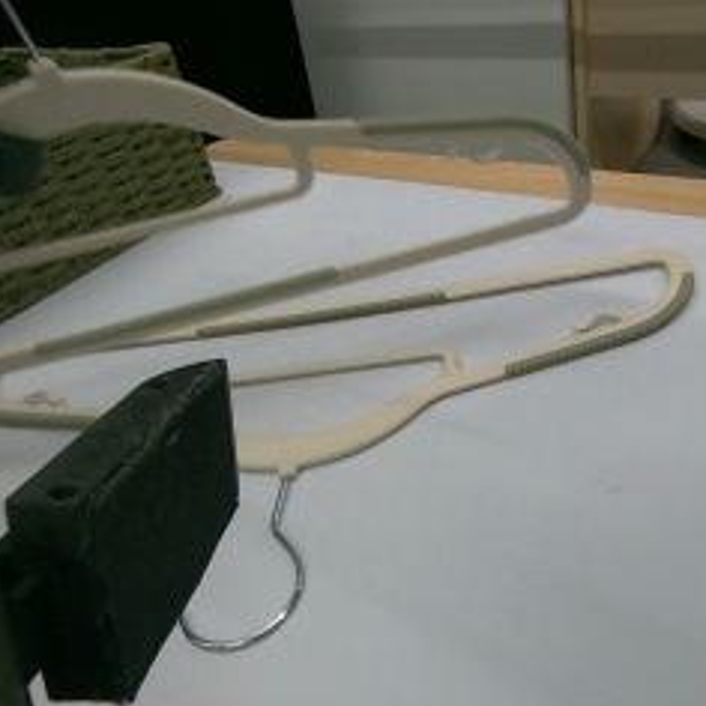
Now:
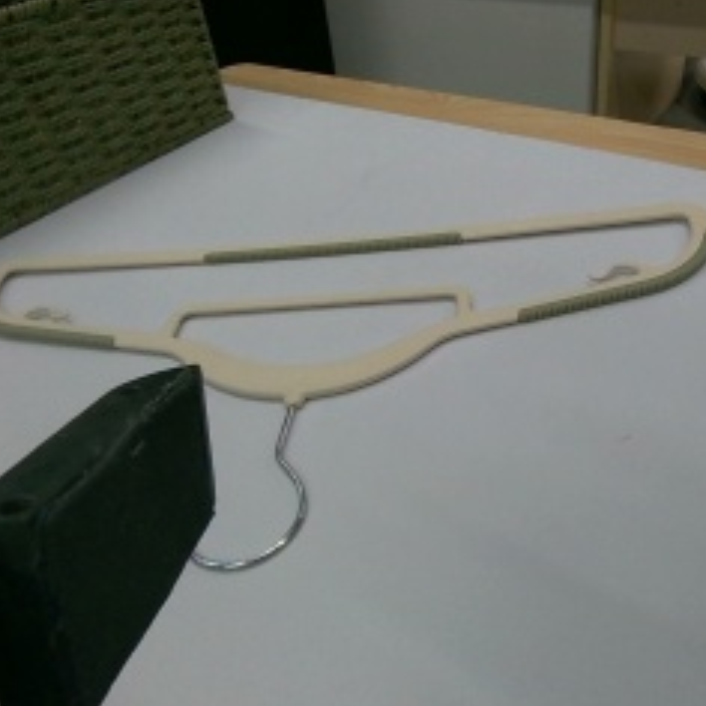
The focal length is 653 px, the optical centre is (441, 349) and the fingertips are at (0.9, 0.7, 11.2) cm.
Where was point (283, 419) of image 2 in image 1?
[277, 490]
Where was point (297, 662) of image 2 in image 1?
out of view
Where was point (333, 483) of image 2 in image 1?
[330, 552]
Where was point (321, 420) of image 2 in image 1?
[315, 489]
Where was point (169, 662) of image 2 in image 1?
out of view
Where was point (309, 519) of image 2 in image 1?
[307, 590]
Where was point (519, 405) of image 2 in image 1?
[509, 461]
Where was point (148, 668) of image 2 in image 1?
out of view
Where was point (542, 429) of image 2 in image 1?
[534, 484]
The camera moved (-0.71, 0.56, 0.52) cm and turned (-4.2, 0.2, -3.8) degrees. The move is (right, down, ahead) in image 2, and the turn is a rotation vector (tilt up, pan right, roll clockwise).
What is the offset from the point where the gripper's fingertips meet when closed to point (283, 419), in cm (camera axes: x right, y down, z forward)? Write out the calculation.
Match in image 1: (277, 490)
Lens distortion: small
With the camera's turn undone = (277, 490) rotated by (4.2, -0.2, 3.8) degrees = (269, 430)
Disparity in x = 269 - 283 = -14 px
Pixels from centre = 269 - 441 = -172 px
Depth = (focal length * move right - pixels from centre * move ahead) / disparity = (653 * (-0.71) - (-172) * 0.52) / (-14) = (-463.63 - (-89.44)) / (-14) = -374.19 / (-14) = 26.7 cm
Right of the camera = (x - centre x) * depth / focal length = (283 - 441) * 26.7 / 653 = -6.5 cm
Down from the camera = (y - centre y) * depth / focal length = (419 - 349) * 26.7 / 653 = 2.9 cm
From the fingertips = (right, down, depth) - fingertips = (-6.5, 2.9, 26.7) - (0.9, 0.7, 11.2) = (-7.4, 2.2, 15.5) cm
Would the fingertips close on that exact spot? no
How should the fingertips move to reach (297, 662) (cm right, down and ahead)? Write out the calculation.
Match in image 1: out of view, so can't triangulate
Depth ≈ 19.8 cm
Right of the camera = (x - centre x) * depth / focal length = (297 - 441) * 19.8 / 653 = -4.4 cm
Down from the camera = (y - centre y) * depth / focal length = (662 - 349) * 19.8 / 653 = 9.5 cm
From the fingertips = (right, down, depth) - fingertips = (-4.4, 9.5, 19.8) - (0.9, 0.7, 11.2) = (-5.3, 8.8, 8.6) cm
Would the fingertips close on that exact spot? no
